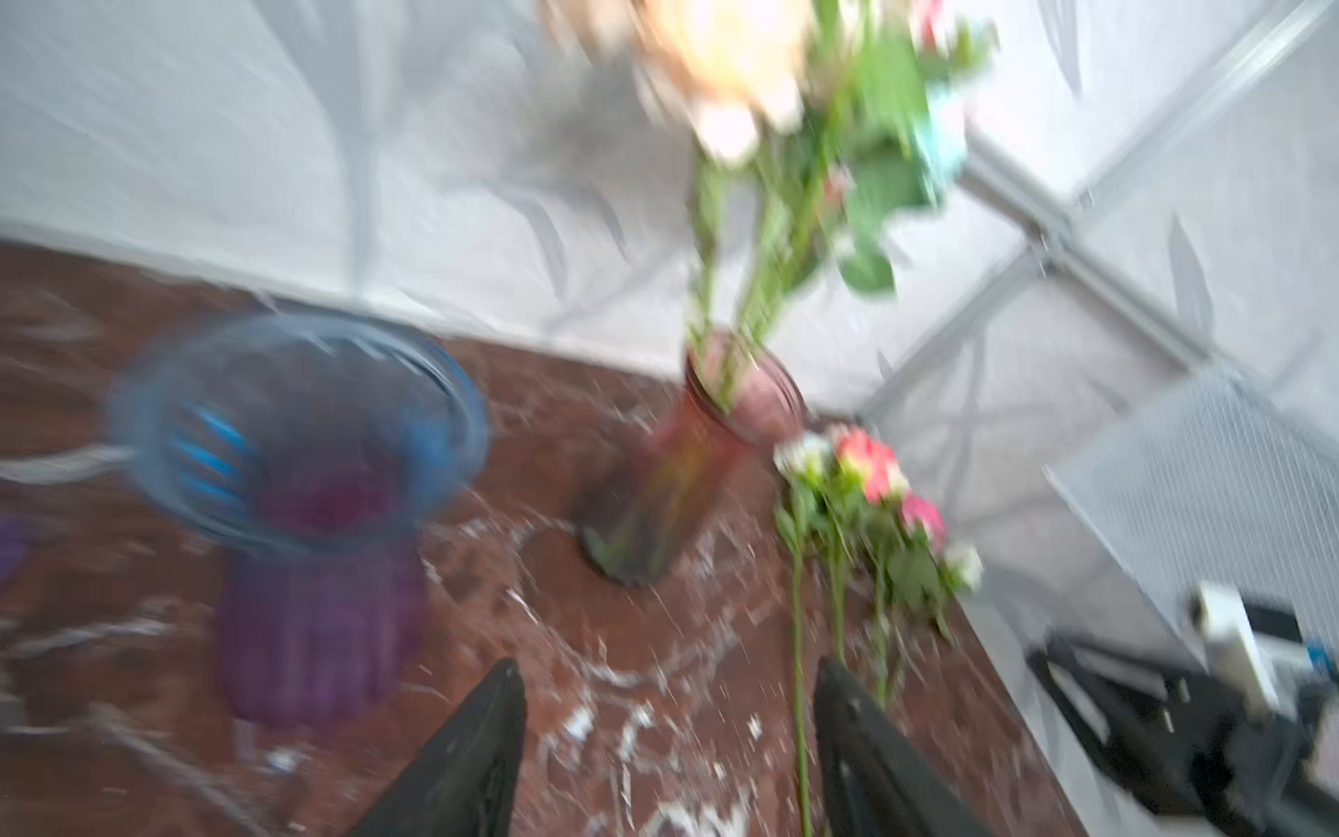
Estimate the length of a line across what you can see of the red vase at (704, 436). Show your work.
Physical size ≈ 22.6 cm
Opposite edges: (591, 559), (775, 359)
Size in the image = sqrt((775 - 591)^2 + (559 - 359)^2) = 272 px
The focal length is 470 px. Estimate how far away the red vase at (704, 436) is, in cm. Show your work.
Depth = focal length * physical size / size in the image = 470 * 22.6 / 272 = 39.1 cm
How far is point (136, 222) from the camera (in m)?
0.41
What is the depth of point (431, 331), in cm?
49.9
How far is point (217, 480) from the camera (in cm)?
15.2
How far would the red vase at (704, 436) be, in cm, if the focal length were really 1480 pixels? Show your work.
Depth = focal length * physical size / size in the image = 1480 * 22.6 / 272 = 123.0 cm
